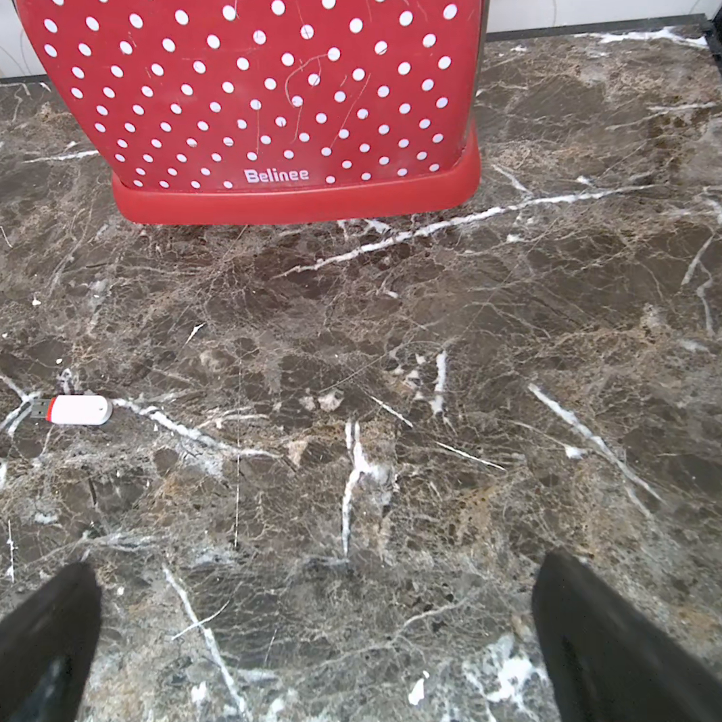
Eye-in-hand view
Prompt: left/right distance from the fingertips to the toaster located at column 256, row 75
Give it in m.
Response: Left: 0.037 metres.

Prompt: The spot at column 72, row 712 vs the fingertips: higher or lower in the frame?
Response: Lower.

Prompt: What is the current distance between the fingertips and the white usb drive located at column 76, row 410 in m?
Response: Around 0.268 metres.

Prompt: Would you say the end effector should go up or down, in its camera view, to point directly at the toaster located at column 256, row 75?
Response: Up.

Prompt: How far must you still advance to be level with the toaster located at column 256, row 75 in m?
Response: Around 0.210 metres.

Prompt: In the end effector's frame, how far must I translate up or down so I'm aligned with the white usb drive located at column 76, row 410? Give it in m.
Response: Down: 0.097 metres.

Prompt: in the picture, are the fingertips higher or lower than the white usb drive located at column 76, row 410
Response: Lower.

